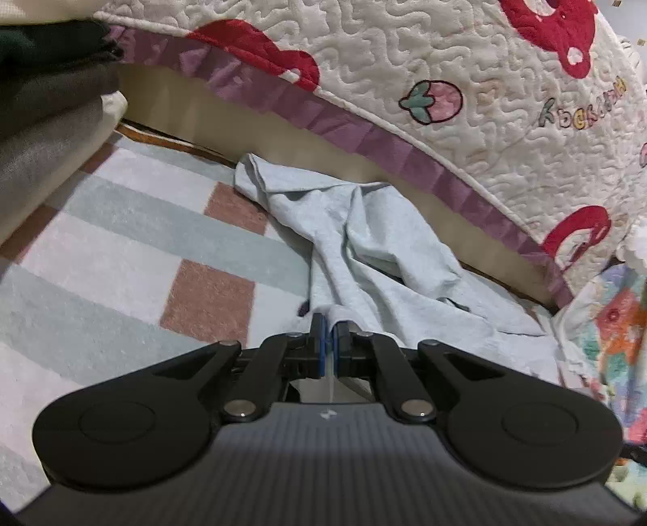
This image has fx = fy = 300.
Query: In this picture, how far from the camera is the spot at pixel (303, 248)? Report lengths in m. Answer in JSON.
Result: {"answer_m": 0.323}
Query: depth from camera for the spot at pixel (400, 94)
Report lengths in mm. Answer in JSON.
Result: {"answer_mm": 316}
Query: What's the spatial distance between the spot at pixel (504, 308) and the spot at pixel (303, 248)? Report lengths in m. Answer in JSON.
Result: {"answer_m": 0.356}
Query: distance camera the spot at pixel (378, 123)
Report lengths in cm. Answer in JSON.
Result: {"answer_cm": 33.9}
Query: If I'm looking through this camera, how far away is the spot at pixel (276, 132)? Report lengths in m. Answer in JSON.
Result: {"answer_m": 0.352}
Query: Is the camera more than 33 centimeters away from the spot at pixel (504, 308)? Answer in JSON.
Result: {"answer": true}
